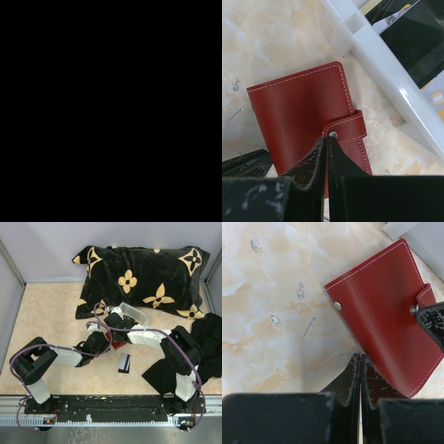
Say which is more distant from the camera: the table @ (231, 314) or the spot at pixel (364, 249).
A. the spot at pixel (364, 249) B. the table @ (231, 314)
A.
Any idea how far the table @ (231, 314) is from the spot at pixel (352, 397)?
A. 2.0 centimetres B. 9.2 centimetres C. 0.9 centimetres D. 4.3 centimetres
B.
dist the spot at pixel (364, 249) to the spot at pixel (328, 433)?
A. 10.7 centimetres B. 7.5 centimetres C. 15.2 centimetres
C.
What's the range from the camera to the spot at pixel (352, 397)?
A. 13.2 centimetres B. 7.4 centimetres
B.
Estimate the camera's range to the spot at pixel (375, 281).
A. 14.3 centimetres B. 9.2 centimetres
A.
